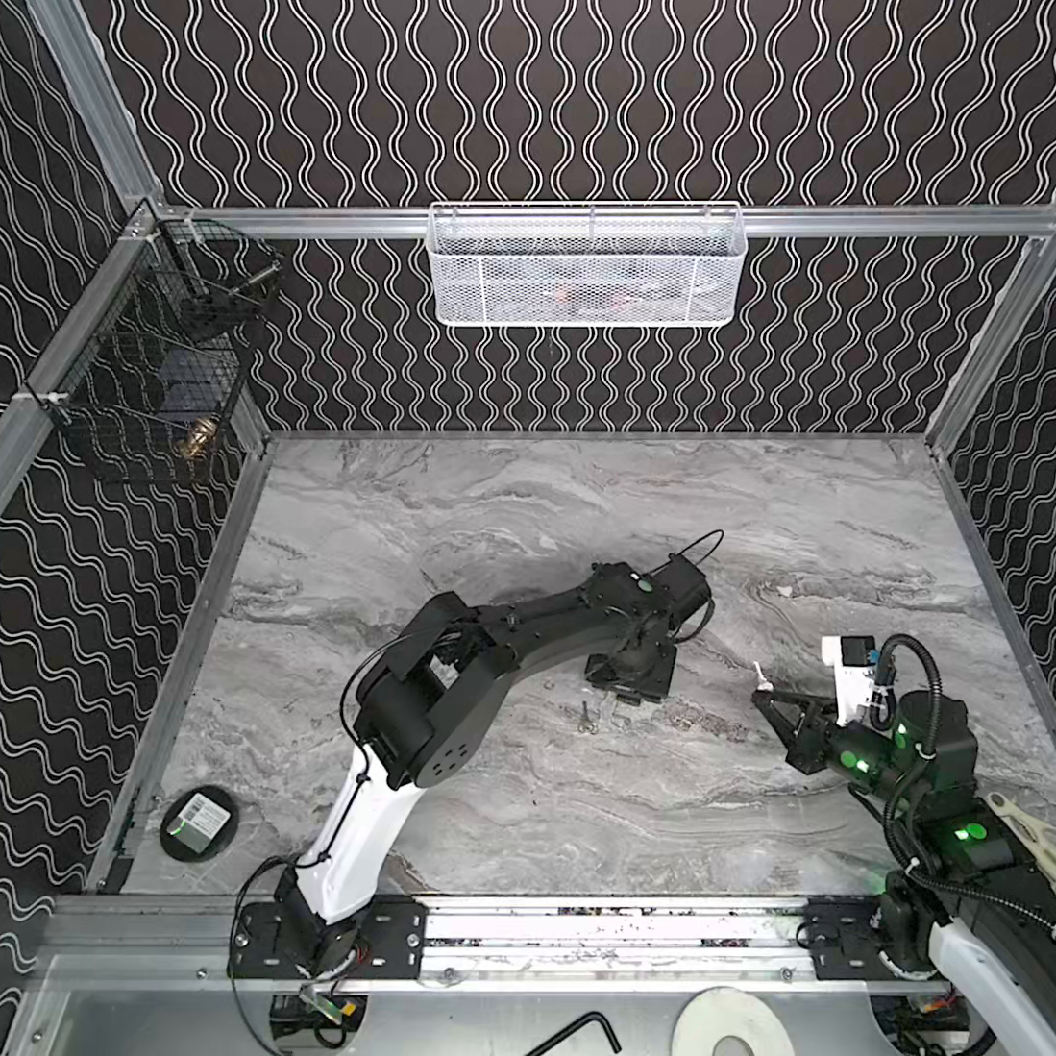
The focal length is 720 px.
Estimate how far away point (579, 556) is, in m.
1.08
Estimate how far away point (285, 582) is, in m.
1.04
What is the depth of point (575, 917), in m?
0.79
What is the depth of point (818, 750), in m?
0.72
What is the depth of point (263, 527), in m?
1.11
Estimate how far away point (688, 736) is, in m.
0.91
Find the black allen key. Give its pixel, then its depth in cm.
(594, 1015), 71.4 cm
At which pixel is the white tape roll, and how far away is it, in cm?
(714, 1013), 71.1 cm
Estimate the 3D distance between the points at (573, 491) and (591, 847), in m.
0.54
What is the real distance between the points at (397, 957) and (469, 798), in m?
0.18
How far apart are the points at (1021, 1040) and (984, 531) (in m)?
0.77
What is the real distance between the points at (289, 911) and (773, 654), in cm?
64.6
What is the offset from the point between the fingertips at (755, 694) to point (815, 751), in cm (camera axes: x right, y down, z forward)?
3.3, 3.3, -9.8
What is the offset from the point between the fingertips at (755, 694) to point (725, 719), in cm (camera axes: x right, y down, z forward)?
-1.0, 5.9, 10.6
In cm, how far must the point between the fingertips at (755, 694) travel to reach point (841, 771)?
12.3
